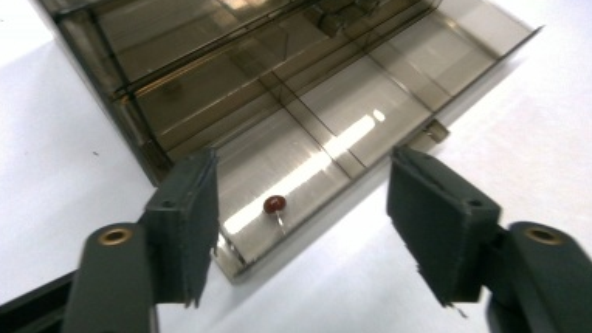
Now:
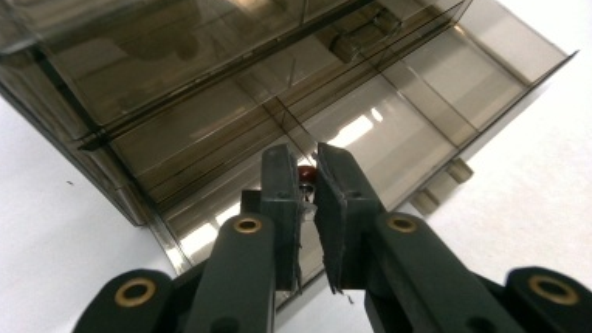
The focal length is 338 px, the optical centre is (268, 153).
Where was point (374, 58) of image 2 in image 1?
[360, 39]
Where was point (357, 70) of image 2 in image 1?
[345, 50]
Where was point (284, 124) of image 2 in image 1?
[281, 98]
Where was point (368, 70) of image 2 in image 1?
[355, 51]
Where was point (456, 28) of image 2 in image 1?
[436, 14]
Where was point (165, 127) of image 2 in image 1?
[180, 89]
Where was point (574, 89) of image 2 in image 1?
[545, 63]
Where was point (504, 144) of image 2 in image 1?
[481, 113]
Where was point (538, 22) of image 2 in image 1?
[513, 6]
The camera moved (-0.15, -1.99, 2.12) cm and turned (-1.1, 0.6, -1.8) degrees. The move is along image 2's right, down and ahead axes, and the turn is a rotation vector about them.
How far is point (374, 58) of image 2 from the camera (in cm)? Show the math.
Same point in image 1: (360, 39)
Lens distortion: small
With the camera's turn undone = (360, 39) rotated by (1.1, -0.6, 1.8) degrees = (360, 35)
Parallax in y = 35 - 58 = -23 px
Pixels from centre = 35 - 153 = -118 px
Depth = (focal length · move down - pixels from centre · move ahead) / parallax = (338 · (-1.99) - (-118) · 2.12) / (-23) = (-672.62 - (-250.16)) / (-23) = -422.46 / (-23) = 18.4 cm
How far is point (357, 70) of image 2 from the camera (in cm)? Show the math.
Same point in image 1: (345, 50)
Lens distortion: small
With the camera's turn undone = (345, 50) rotated by (1.1, -0.6, 1.8) degrees = (345, 46)
Parallax in y = 46 - 70 = -24 px
Pixels from centre = 46 - 153 = -107 px
Depth = (focal length · move down - pixels from centre · move ahead) / parallax = (338 · (-1.99) - (-107) · 2.12) / (-24) = (-672.62 - (-226.84)) / (-24) = -445.78 / (-24) = 18.6 cm
